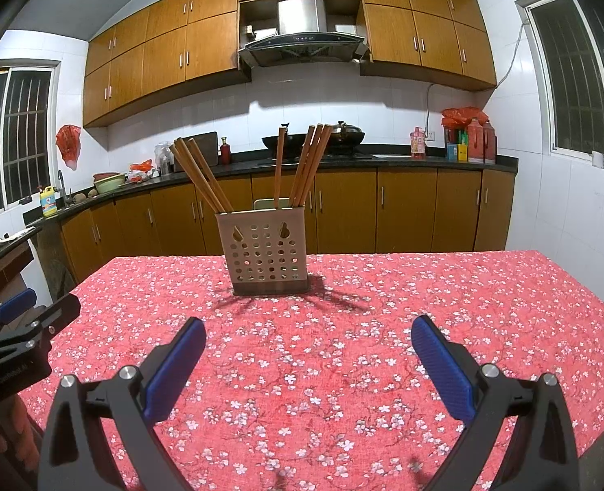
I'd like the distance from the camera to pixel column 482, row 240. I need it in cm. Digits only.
155.0
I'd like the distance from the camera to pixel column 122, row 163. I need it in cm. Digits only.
196.8
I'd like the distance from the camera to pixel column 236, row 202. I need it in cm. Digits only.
151.6
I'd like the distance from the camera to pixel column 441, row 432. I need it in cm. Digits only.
15.5
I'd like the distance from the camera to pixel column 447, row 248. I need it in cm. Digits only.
159.4
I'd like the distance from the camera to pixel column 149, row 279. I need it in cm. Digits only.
47.2
